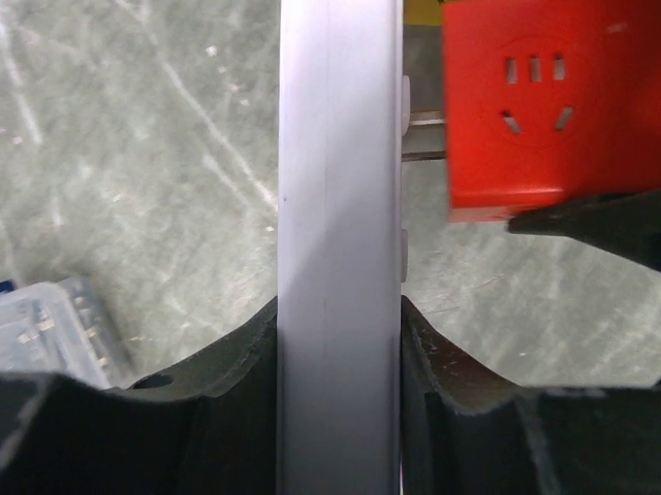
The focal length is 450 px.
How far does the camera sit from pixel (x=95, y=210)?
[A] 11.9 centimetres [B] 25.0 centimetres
B
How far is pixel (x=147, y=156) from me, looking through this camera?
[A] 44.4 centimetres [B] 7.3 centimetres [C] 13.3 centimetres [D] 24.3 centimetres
D
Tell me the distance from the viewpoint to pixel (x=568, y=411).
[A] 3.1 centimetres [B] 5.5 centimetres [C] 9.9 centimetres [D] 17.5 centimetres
A
